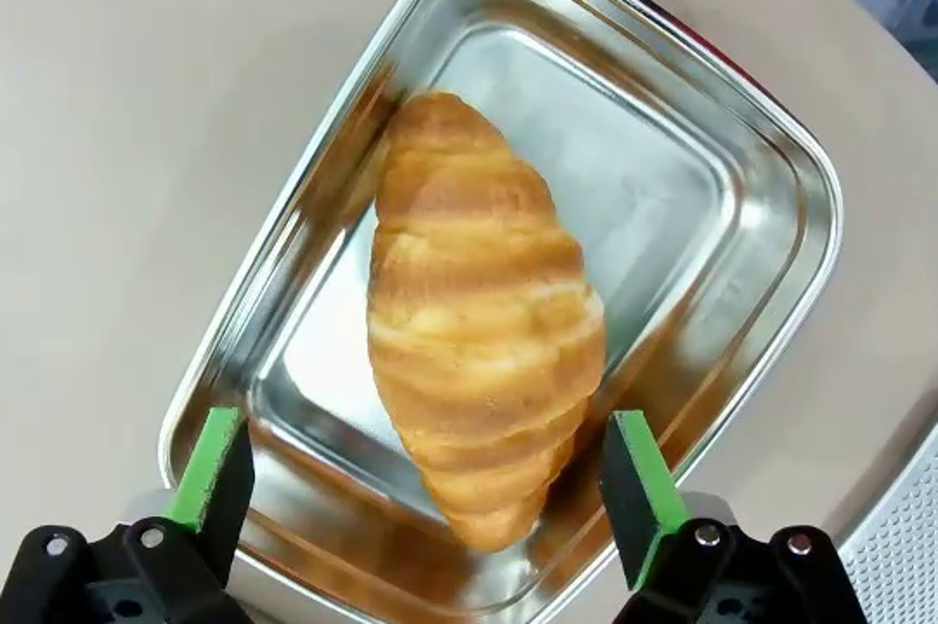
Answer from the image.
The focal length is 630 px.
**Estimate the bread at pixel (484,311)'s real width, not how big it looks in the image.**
It measures about 6.4 cm.

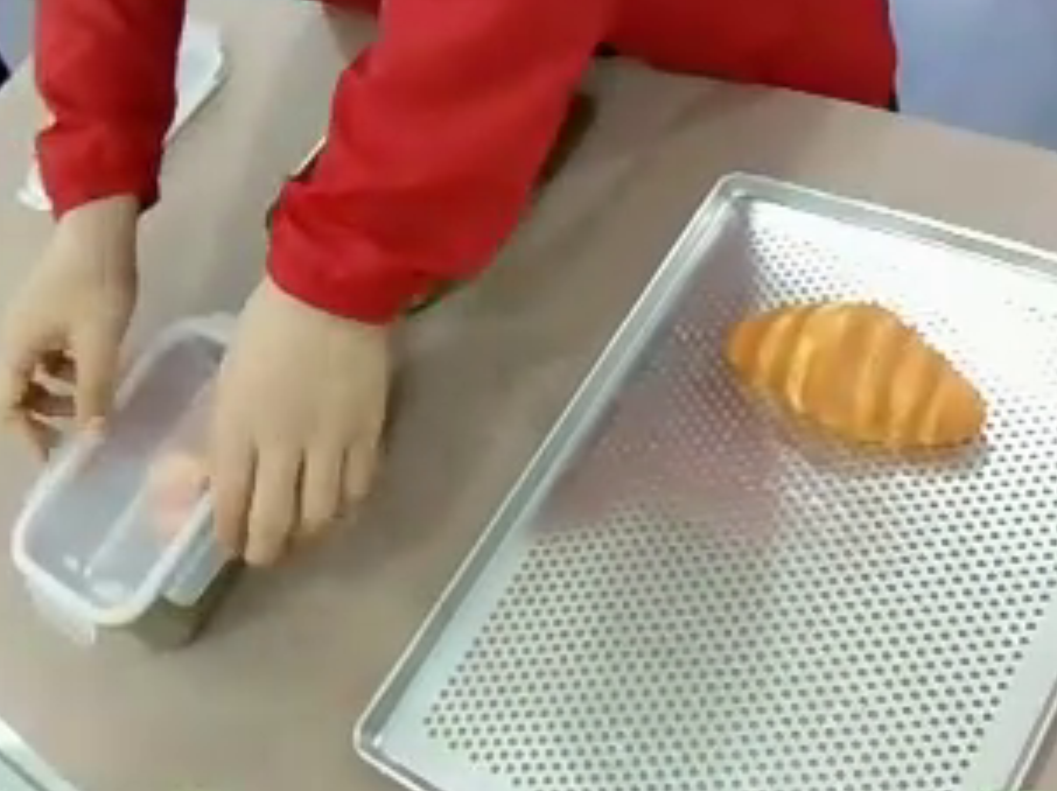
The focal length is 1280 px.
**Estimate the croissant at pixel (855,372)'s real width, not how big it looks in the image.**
It measures about 6.7 cm.

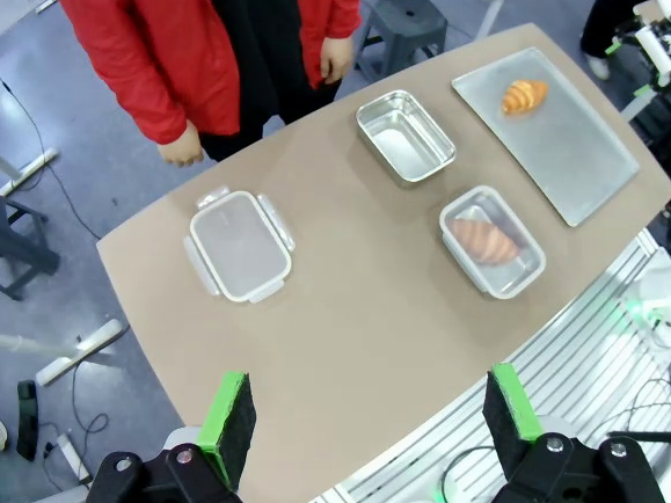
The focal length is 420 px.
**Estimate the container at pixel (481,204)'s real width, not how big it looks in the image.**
It measures about 19.5 cm.

